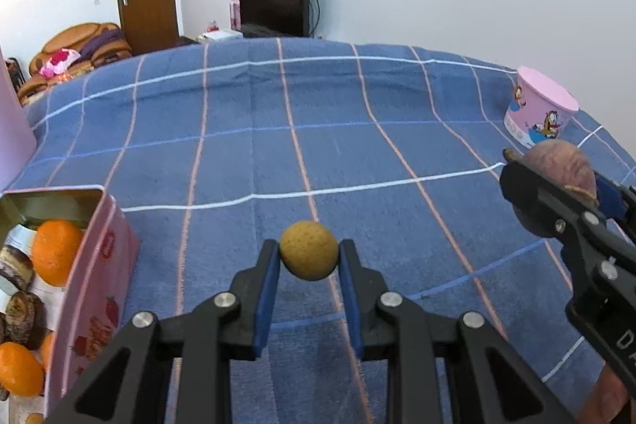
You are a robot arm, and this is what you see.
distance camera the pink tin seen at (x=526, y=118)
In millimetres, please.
256 millimetres.
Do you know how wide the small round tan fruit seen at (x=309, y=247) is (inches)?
It measures about 0.9 inches.
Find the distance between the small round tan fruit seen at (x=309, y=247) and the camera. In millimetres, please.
Somewhere near 108 millimetres.
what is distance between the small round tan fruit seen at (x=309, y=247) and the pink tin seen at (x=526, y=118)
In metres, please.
Roughly 0.326 metres in a straight line.
